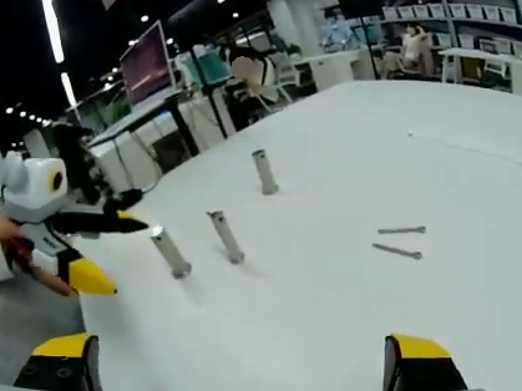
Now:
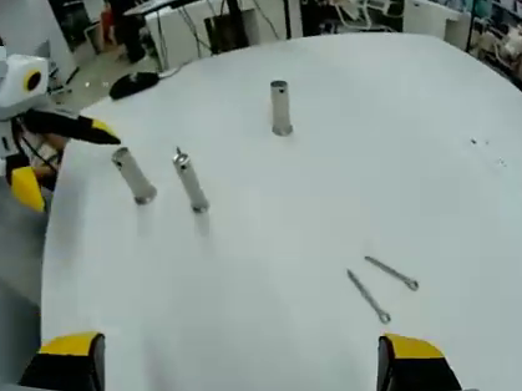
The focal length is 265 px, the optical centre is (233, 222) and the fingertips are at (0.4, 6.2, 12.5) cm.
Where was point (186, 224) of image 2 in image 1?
[233, 275]
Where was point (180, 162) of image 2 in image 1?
[217, 215]
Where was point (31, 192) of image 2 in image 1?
[95, 279]
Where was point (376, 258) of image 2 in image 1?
[387, 228]
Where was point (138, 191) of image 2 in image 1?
[177, 265]
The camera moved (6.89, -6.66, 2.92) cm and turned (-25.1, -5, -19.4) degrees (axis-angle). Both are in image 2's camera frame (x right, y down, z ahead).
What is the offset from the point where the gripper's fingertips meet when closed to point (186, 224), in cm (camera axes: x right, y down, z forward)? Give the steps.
Match in image 1: (233, 275)
Lens distortion: small
With the camera's turn undone = (233, 275) rotated by (25.1, 5, 19.4) degrees = (258, 160)
Parallax in x = 258 - 186 = 72 px
Pixels from centre = 258 - 233 = 25 px
Depth = (focal length * move right - pixels from centre * move ahead) / parallax = (265 * 6.89 - 25 * 2.92) / 72 = (1825.85 - 73) / 72 = 1752.85 / 72 = 24.3 cm
Right of the camera = (x - centre x) * depth / focal length = (186 - 233) * 24.3 / 265 = -4.3 cm
Down from the camera = (y - centre y) * depth / focal length = (224 - 222) * 24.3 / 265 = 0.2 cm
From the fingertips = (right, down, depth) - fingertips = (-4.3, 0.2, 24.3) - (0.4, 6.2, 12.5) = (-4.7, -6.0, 11.8) cm
Between the fingers? no
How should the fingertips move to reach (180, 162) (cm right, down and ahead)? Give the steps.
Match in image 1: (217, 215)
Lens distortion: small
With the camera's turn undone = (217, 215) rotated by (25.1, 5, 19.4) degrees = (265, 90)
Parallax in x = 265 - 180 = 85 px
Pixels from centre = 265 - 233 = 32 px
Depth = (focal length * move right - pixels from centre * move ahead) / parallax = (265 * 6.89 - 32 * 2.92) / 85 = (1825.85 - 93.44) / 85 = 1732.41 / 85 = 20.4 cm
Right of the camera ~ -4.3 cm
Down from the camera ~ -4.8 cm
From the fingertips = (right, down, depth) - fingertips = (-4.3, -4.8, 20.4) - (0.4, 6.2, 12.5) = (-4.7, -11.0, 7.9) cm
Between the fingers? no
